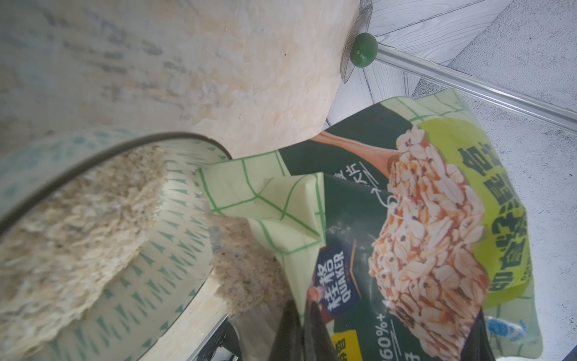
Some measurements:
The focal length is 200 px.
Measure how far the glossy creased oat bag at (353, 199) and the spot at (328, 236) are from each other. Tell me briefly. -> Approximately 2.5 centimetres.
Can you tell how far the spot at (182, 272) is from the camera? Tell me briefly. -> Roughly 14.0 centimetres from the viewpoint.
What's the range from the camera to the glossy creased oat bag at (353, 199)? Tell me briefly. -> It's roughly 11.0 centimetres from the lens.
